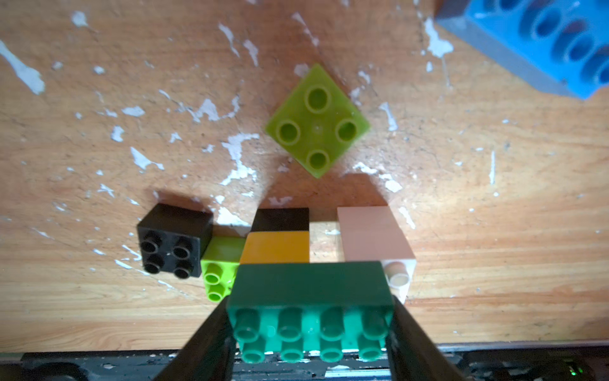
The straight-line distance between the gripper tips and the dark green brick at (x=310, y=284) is 0.7 in.
